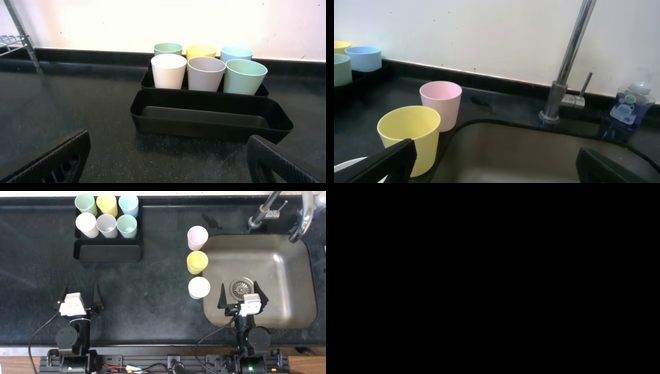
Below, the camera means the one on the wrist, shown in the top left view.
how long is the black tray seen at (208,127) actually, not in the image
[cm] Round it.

26

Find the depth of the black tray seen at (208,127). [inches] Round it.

10

